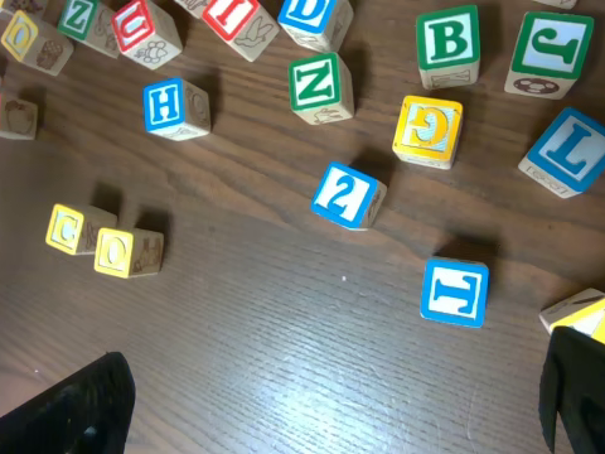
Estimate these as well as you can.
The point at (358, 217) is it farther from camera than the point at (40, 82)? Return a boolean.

False

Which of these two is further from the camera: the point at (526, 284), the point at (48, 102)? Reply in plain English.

I think the point at (48, 102).

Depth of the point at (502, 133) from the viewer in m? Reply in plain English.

It's 0.218m away.

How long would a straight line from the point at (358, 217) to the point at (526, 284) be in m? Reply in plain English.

~0.097m

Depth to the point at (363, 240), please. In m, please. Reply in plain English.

Its depth is about 0.244m.

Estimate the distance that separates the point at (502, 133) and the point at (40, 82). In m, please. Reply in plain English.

I'd say 0.356m.

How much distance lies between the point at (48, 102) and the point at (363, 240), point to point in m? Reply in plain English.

I'd say 0.284m.

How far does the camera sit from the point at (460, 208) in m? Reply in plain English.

Depth: 0.225m.

